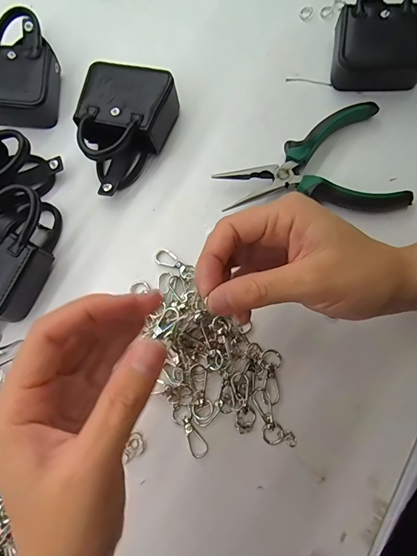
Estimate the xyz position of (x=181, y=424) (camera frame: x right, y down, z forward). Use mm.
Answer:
(-20, 109, 272)

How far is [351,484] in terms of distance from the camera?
25.9 cm

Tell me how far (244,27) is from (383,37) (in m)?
0.13

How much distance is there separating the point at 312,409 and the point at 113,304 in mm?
180

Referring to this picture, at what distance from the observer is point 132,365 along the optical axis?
0.495 feet

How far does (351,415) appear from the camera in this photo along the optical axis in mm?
275

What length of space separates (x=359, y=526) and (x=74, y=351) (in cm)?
22.6

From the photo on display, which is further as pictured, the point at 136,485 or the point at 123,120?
the point at 123,120

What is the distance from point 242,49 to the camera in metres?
0.35

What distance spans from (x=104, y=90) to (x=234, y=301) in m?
0.23

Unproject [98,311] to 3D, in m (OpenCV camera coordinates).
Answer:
(-0.051, 0.016, 0.172)

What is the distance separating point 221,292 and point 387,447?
0.18 m

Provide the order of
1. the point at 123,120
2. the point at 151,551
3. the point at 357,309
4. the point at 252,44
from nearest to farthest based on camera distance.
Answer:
the point at 357,309, the point at 151,551, the point at 123,120, the point at 252,44

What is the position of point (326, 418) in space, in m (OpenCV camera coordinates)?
(0.088, 0.105, 0.274)

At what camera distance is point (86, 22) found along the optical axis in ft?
1.21

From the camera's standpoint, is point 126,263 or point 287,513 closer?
point 287,513

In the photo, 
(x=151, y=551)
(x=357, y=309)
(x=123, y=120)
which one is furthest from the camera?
(x=123, y=120)

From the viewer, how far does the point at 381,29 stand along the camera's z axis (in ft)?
1.02

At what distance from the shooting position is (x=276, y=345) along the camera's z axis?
286mm

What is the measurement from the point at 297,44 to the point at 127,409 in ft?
1.19

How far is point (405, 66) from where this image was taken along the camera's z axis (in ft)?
1.00

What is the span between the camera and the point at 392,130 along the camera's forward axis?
0.33 meters

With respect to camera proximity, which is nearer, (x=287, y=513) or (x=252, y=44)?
(x=287, y=513)
